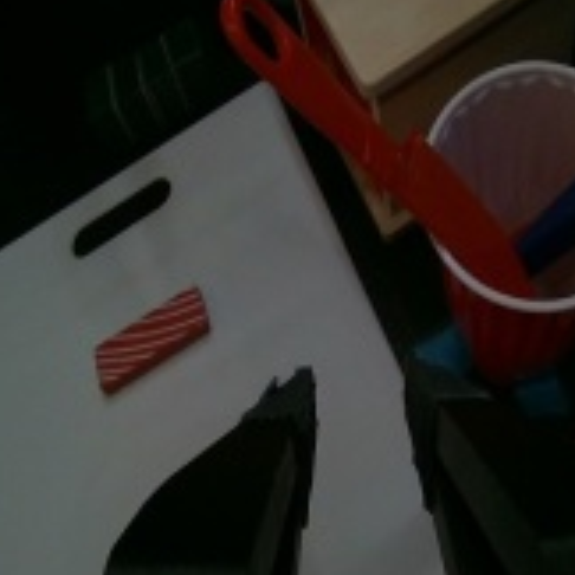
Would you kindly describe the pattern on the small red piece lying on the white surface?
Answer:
It has pale, roughly parallel stripes running across its red surface.
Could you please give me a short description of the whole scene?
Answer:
A dimly lit view shows a white cutting board with a small red striped piece lying on it, and dark gripper fingers reaching in from the bottom. To the right, a red cup with a pale rim holds a red utensil and something blue. A light wooden object sits behind it near the top of the photo.
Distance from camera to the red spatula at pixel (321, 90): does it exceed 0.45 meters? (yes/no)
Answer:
no
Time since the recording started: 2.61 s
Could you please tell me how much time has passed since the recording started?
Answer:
2.61 s have passed since the recording started.
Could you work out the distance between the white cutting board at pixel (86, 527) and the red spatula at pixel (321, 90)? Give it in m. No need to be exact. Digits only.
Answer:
0.26
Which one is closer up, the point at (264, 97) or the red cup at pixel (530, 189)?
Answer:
red cup at pixel (530, 189)
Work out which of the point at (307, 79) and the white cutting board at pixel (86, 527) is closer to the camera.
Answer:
point at (307, 79)
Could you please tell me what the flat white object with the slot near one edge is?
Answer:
A cutting board
